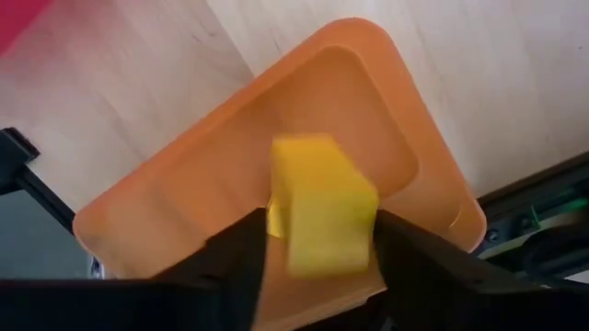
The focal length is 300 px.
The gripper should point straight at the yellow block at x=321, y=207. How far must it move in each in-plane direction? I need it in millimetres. Move 2 millimeters left and 9 millimeters up to align with the yellow block at x=321, y=207.
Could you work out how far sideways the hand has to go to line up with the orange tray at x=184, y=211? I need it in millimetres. I'd say 98 millimeters left.
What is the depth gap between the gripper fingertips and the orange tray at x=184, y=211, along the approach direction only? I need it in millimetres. Something like 109 millimeters.
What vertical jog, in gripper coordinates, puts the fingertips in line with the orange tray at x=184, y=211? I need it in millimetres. The up/down offset of the orange tray at x=184, y=211 from the tool axis, in the gripper frame, is 58 millimeters down.
